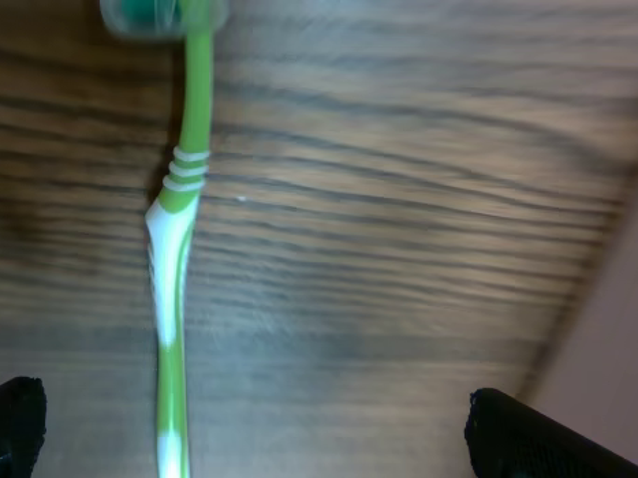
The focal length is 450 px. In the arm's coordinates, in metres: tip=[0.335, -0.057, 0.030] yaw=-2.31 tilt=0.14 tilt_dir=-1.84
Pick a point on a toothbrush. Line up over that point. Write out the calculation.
Toothbrush: at (172, 212)
Where the gripper would land: (234, 312)
Offset right in the picture ≈ -0.016 m
Offset up in the picture ≈ 0.033 m
Picture right, in the arm's axes = (cos(yaw), sin(yaw)) = (cos(-2.31), sin(-2.31)) = (-0.674, -0.739)
Picture up, in the arm's axes = (-sin(yaw), cos(yaw)) = (0.739, -0.674)
Move = offset right × picture right + offset up × picture up = -0.016 × (-0.674, -0.739) + 0.033 × (0.739, -0.674) = (0.035, -0.010) m
New position = tip + move = (0.335, -0.057) + (0.035, -0.010) = (0.370, -0.067) m
Length of the move = √(0.035² + (-0.010)²) = 0.036 m
Lined up before moving (within 0.02 m)? 0.036 ≥ 0.02, so no
